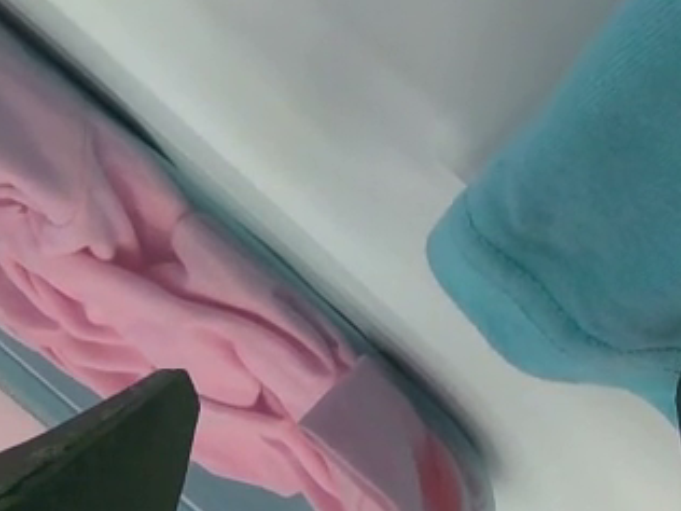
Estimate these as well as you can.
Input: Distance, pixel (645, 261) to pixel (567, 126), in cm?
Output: 2.4 cm.
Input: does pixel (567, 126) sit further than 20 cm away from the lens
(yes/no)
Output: No.
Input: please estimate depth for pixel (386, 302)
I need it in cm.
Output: 23.6 cm.
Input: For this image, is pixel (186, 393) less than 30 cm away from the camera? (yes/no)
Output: Yes.
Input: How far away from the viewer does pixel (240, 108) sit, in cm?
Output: 20.7 cm.
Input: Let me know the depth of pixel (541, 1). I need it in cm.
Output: 11.5 cm.
